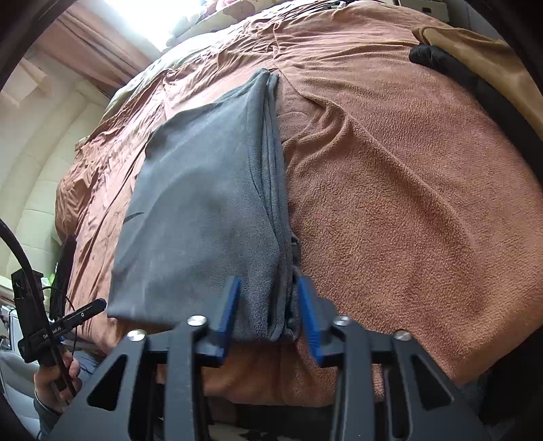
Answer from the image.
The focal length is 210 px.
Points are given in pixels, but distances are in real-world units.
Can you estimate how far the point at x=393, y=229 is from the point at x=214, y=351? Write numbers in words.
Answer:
fifteen centimetres
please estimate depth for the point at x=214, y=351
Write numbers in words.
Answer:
seven centimetres
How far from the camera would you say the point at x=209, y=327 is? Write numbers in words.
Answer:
nine centimetres
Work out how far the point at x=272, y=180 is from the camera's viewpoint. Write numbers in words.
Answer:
twenty centimetres
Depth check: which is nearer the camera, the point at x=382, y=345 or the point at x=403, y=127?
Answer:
the point at x=382, y=345
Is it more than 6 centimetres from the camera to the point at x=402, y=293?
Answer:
yes
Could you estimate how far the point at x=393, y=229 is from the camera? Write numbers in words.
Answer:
fifteen centimetres
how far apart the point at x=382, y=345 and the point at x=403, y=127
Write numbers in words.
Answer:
twenty centimetres
